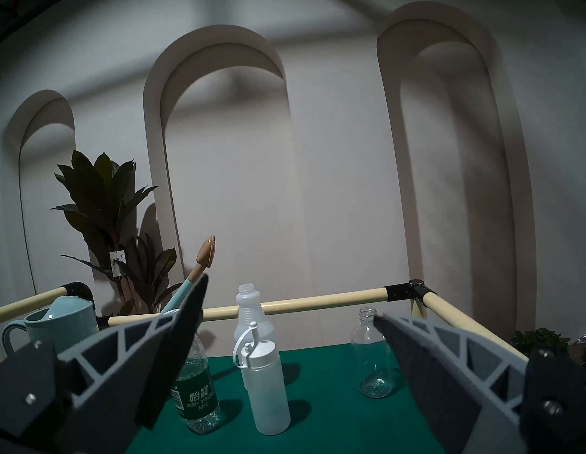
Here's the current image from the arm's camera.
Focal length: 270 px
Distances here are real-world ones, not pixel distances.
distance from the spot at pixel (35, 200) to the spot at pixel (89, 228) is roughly 101 centimeters
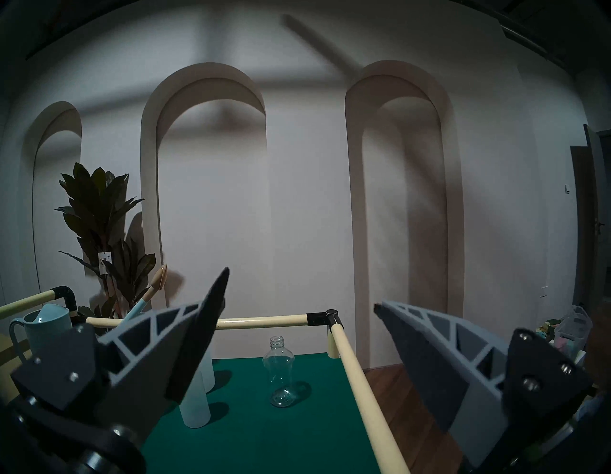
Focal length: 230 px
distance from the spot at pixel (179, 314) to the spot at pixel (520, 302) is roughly 233 centimeters
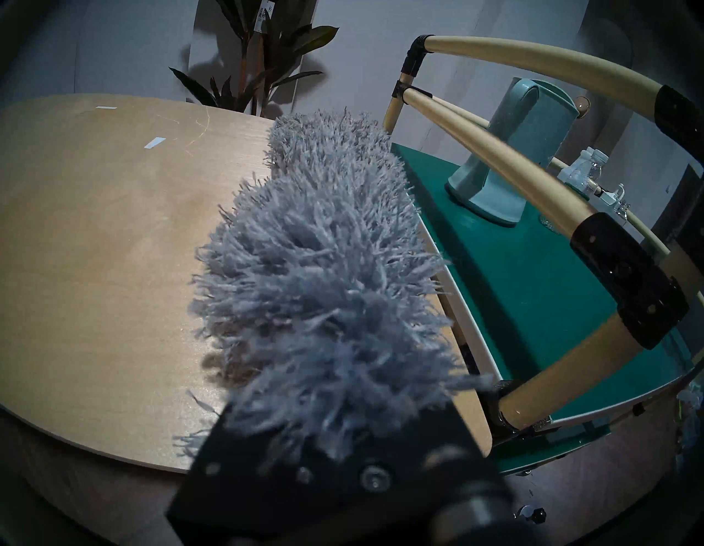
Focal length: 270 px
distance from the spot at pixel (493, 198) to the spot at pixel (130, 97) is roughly 72 centimeters
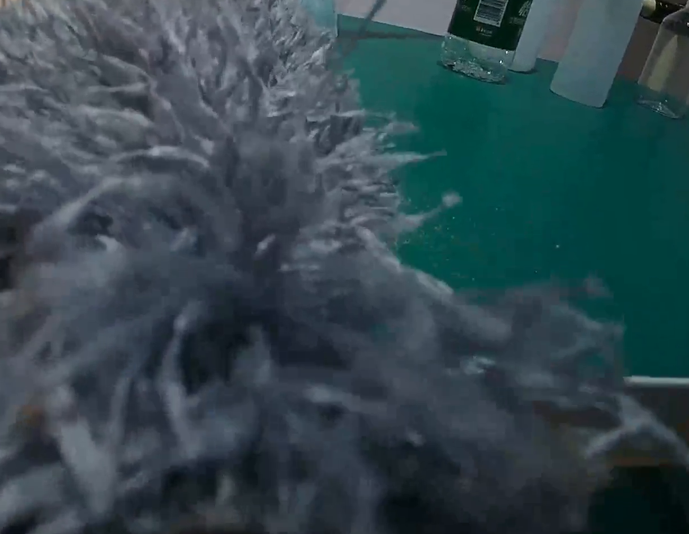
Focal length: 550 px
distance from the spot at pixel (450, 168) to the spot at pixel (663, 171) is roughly 21 centimeters
